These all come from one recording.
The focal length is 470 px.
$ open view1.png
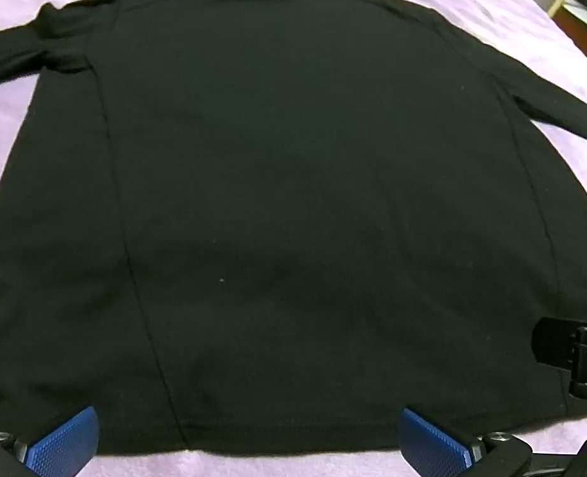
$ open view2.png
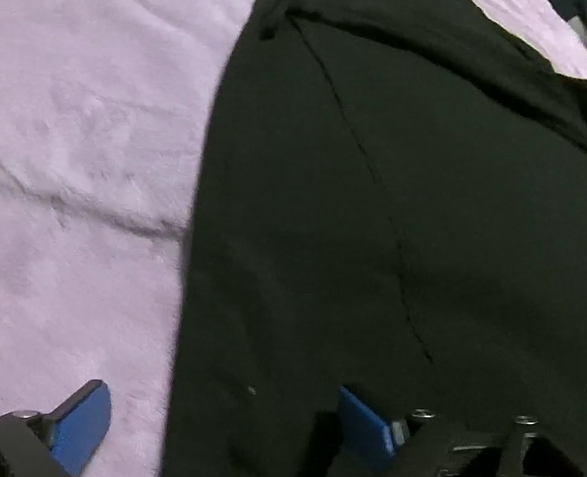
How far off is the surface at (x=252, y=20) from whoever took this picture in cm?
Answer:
28.5
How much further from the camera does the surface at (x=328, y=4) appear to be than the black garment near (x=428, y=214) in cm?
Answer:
9.9
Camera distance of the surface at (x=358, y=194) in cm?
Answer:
22.5
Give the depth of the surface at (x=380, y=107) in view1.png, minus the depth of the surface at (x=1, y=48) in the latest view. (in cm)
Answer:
16.4
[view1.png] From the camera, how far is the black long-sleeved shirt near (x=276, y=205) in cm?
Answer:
28.1
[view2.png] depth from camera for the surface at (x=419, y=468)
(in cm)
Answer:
7.7
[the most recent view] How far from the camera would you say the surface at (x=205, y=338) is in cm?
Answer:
16.2
